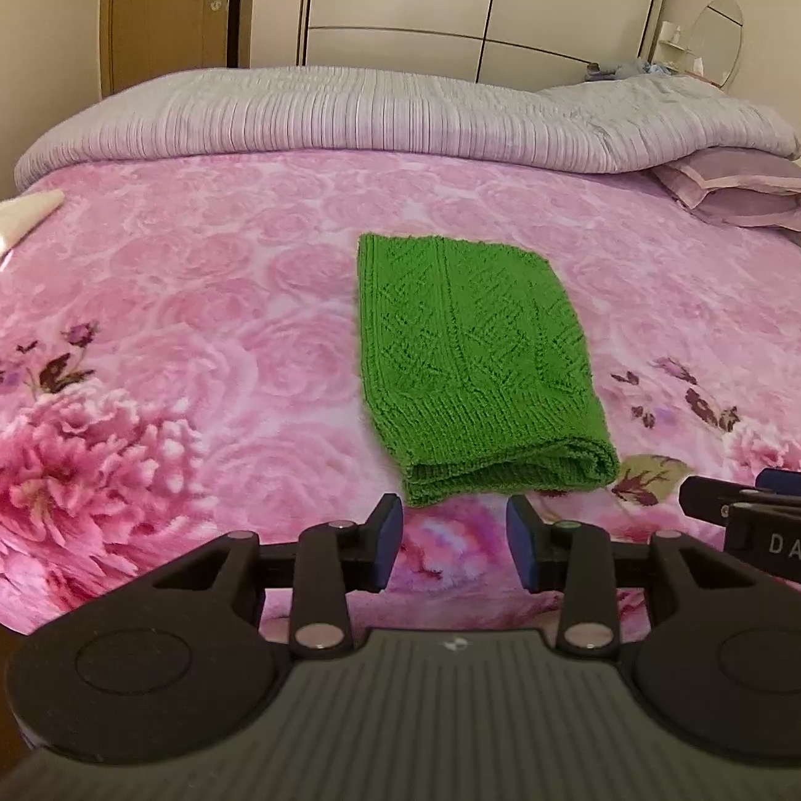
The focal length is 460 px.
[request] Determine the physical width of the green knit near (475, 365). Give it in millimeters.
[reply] 177
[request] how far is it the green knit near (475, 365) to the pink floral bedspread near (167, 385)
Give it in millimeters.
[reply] 248
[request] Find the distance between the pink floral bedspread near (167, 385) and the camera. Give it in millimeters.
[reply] 323
